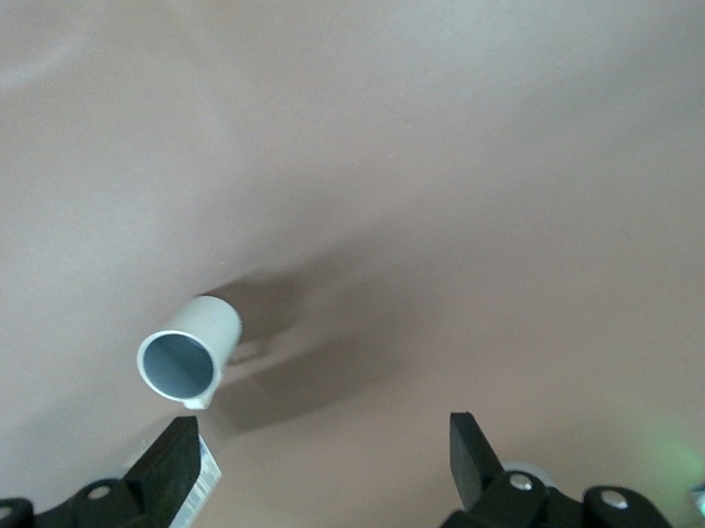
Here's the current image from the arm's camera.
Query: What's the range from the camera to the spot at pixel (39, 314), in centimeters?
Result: approximately 52.5 cm
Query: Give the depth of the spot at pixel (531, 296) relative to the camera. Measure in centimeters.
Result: approximately 50.0 cm
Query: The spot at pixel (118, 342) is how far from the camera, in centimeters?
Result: approximately 53.6 cm
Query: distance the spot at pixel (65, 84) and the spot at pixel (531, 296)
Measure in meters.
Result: approximately 0.556 m
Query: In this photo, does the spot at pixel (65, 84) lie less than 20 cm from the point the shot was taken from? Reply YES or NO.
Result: NO
